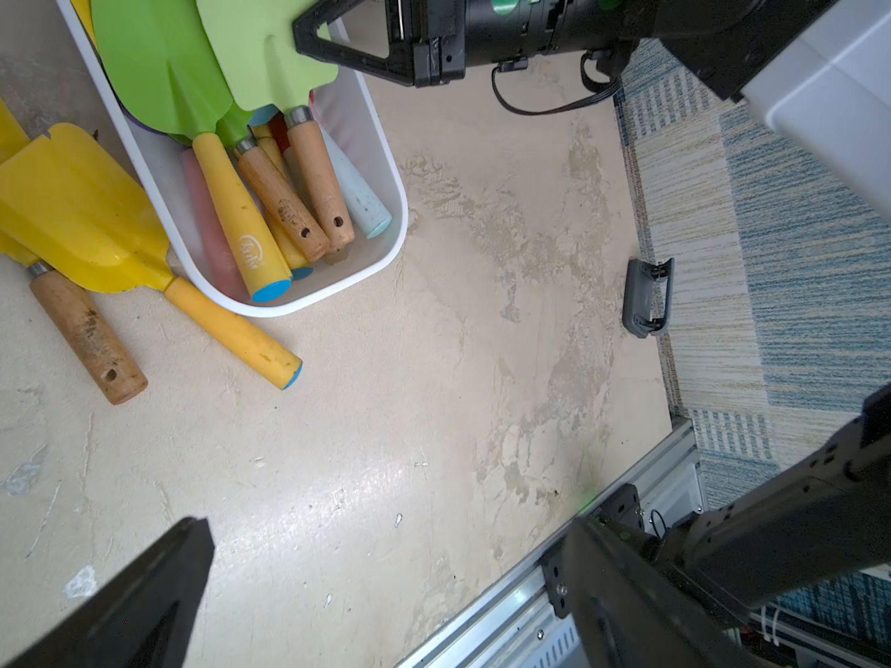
my fingertips and the yellow shovel handle at pixel column 235, row 332, less than 8 centimetres apart? Answer: No.
Sideways adjustment for the wooden handle at pixel column 68, row 304? Answer in centimeters. A rough figure will do. Tell me briefly. Answer: Looks like 18 centimetres left.
How far ahead along the tool axis is the wooden handle at pixel column 68, row 304 from the TCP? Answer in centimeters. A rough figure will do. Tell me briefly. Answer: The wooden handle at pixel column 68, row 304: 13 centimetres.
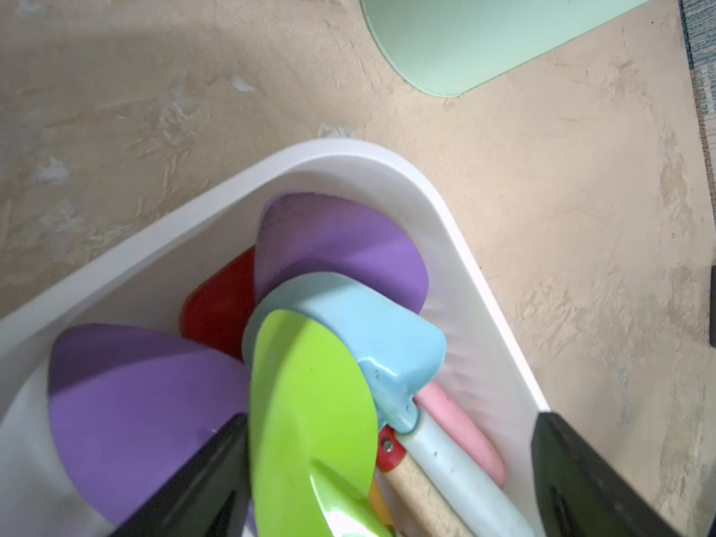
my fingertips and the wooden handle at pixel column 447, row 531, less than 7 centimetres apart? Answer: No.
